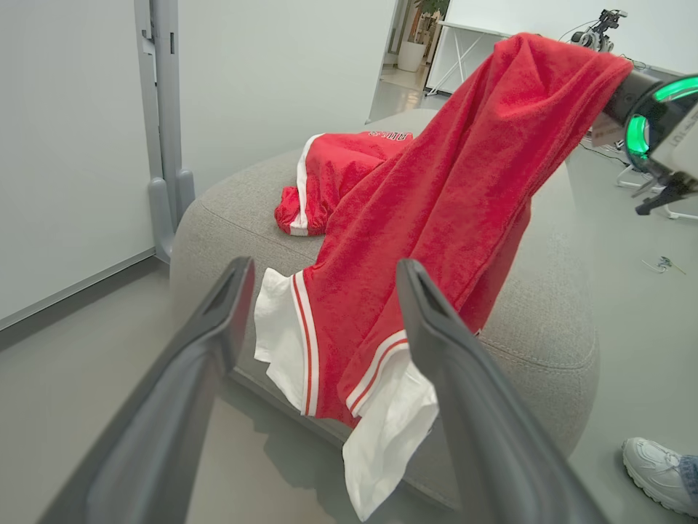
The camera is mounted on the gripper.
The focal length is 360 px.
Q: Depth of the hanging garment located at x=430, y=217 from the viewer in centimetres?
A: 25.1 cm
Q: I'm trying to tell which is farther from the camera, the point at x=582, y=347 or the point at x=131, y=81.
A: the point at x=131, y=81
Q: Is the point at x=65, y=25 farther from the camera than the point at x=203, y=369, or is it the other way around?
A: the point at x=65, y=25
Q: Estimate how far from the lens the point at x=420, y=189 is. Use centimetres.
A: 26.5 cm
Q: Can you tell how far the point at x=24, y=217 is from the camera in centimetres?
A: 48.5 cm
